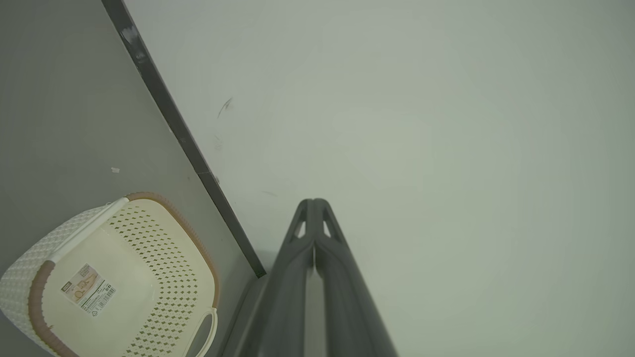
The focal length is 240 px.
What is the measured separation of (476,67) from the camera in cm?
39.4

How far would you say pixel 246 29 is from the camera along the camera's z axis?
1.483ft

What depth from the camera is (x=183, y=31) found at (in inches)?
18.26

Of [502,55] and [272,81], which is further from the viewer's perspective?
[272,81]

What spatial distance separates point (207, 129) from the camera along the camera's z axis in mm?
584

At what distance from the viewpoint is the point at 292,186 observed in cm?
61.6

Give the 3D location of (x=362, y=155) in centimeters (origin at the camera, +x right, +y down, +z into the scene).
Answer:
(10.1, -3.5, 53.3)

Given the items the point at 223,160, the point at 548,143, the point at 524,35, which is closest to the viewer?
the point at 524,35

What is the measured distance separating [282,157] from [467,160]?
1.308ft

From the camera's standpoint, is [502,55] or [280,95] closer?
[502,55]

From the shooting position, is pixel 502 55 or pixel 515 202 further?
pixel 515 202

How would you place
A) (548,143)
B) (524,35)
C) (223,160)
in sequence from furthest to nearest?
(223,160) → (548,143) → (524,35)

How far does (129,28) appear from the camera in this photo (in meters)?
0.47

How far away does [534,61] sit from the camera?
368mm

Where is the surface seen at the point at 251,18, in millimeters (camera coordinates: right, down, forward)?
(-120, -283, 440)

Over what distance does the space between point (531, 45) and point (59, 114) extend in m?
0.77

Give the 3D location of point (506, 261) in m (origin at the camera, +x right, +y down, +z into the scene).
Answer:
(0.468, 0.222, 0.580)

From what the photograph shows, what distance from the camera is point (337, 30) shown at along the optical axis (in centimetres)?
43.0

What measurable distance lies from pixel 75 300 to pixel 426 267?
2.459 ft

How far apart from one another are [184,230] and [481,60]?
1.869 ft

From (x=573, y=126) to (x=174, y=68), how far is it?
0.77m

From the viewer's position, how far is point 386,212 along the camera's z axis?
0.59 metres

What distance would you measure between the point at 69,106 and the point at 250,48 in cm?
33.3
